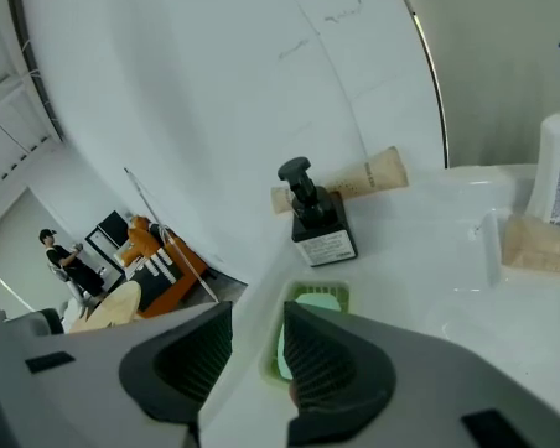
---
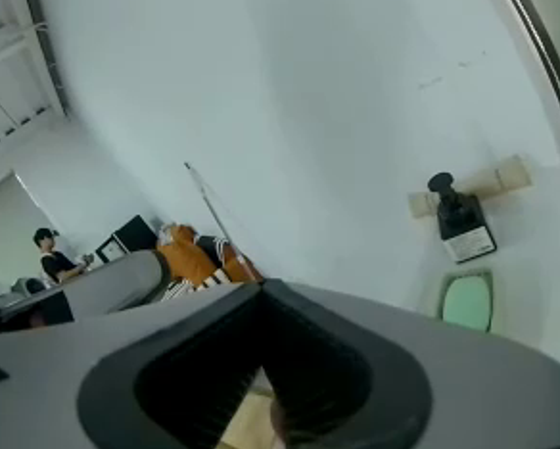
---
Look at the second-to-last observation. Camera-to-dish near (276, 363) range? 17.9 centimeters.
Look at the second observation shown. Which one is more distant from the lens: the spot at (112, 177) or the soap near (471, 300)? The spot at (112, 177).
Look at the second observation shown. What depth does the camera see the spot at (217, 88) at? 71.0 centimeters.
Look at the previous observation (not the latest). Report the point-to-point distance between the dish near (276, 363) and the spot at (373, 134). 28.2 centimeters.
